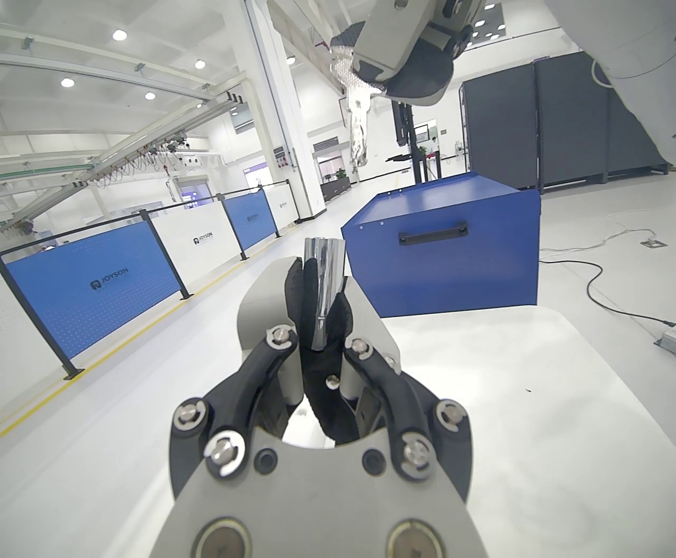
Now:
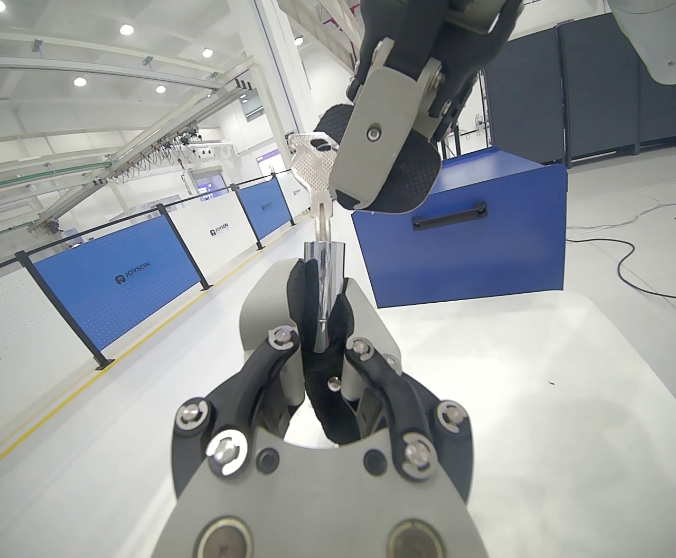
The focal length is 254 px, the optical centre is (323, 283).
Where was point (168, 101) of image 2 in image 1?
[157, 108]
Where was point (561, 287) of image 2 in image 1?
[535, 303]
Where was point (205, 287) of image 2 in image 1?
[185, 296]
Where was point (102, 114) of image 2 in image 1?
[88, 116]
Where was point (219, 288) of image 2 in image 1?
[199, 297]
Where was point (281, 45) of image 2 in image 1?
[274, 63]
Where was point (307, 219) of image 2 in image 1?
[292, 232]
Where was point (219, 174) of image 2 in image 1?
[205, 183]
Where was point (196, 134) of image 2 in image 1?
[184, 142]
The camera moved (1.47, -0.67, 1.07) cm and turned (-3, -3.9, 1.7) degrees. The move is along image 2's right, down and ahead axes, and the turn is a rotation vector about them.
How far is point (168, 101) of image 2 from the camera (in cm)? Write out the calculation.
In image 1: (157, 108)
Lens distortion: too large to triangulate
Depth ≈ 536.3 cm
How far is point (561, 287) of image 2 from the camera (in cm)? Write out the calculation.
In image 1: (535, 303)
Lens distortion: too large to triangulate
Depth ≈ 50.5 cm
